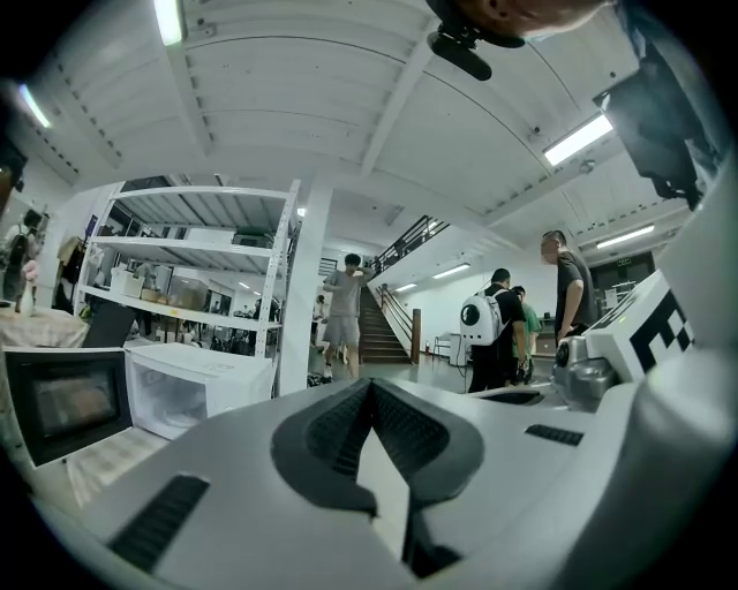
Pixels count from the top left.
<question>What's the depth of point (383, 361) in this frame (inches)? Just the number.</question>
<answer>138.1</answer>
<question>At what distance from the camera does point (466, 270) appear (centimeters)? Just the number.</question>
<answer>391.7</answer>
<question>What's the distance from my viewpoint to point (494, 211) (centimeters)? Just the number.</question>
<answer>214.3</answer>
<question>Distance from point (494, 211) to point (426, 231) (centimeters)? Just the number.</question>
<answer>224.3</answer>
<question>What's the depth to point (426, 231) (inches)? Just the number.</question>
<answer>169.7</answer>
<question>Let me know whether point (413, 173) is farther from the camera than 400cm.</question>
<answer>no</answer>
